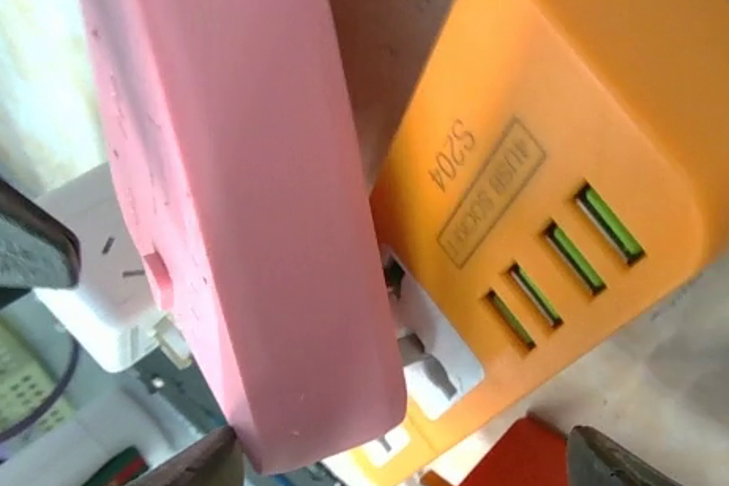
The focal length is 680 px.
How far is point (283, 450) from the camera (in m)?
0.127
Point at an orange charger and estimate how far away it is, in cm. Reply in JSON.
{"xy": [614, 133], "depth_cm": 8.3}
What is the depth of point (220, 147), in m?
0.104
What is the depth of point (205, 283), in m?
0.115
